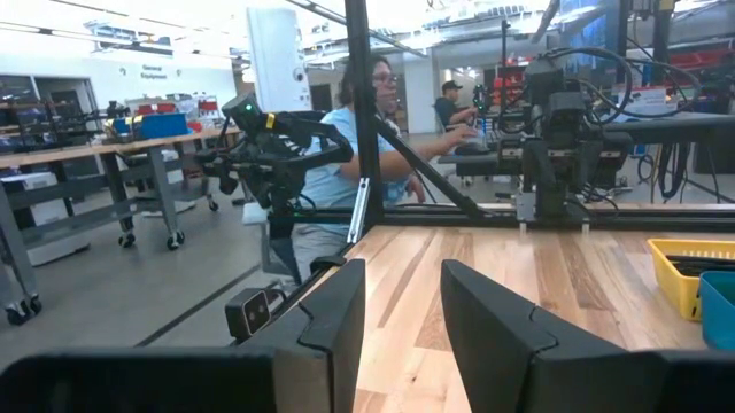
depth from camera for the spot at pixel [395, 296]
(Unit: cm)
51.9
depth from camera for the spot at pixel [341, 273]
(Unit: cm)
9.4
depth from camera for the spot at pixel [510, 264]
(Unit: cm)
58.3
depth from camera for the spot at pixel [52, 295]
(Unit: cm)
266.2
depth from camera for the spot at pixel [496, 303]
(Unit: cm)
7.7
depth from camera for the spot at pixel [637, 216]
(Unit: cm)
70.0
